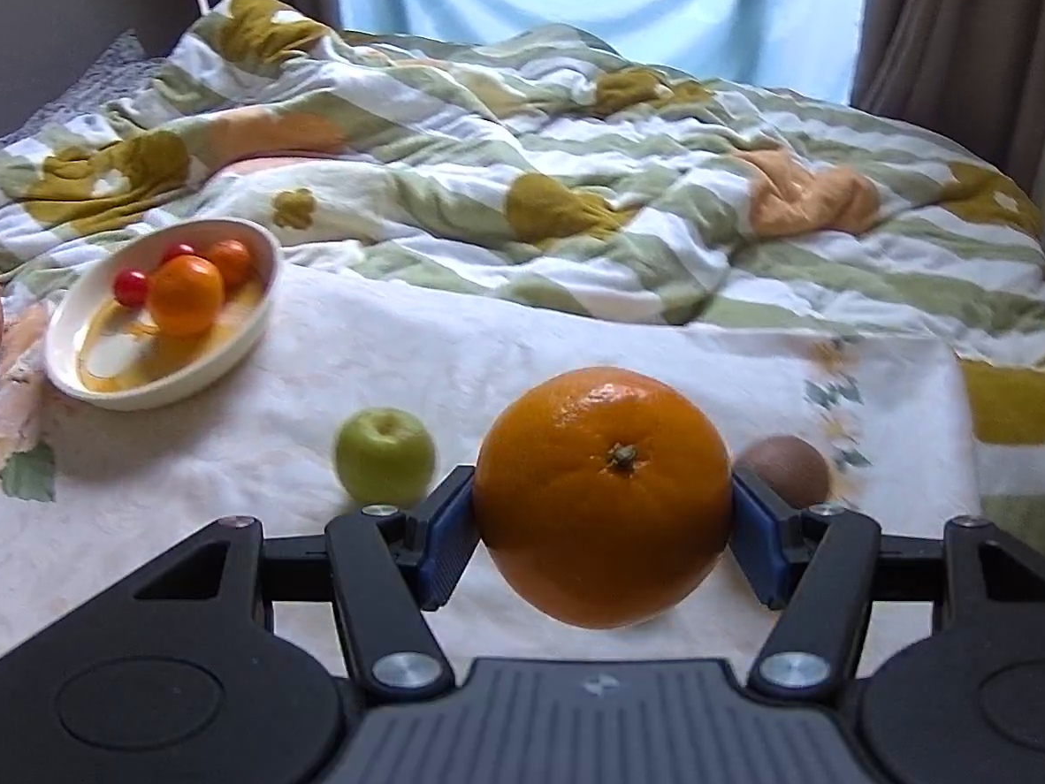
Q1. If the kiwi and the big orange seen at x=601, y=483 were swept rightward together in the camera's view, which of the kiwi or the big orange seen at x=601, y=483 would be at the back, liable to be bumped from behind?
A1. the big orange

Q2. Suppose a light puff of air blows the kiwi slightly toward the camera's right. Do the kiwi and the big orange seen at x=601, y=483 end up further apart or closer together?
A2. further apart

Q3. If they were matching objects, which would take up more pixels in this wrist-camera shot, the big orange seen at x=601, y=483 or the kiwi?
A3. the big orange

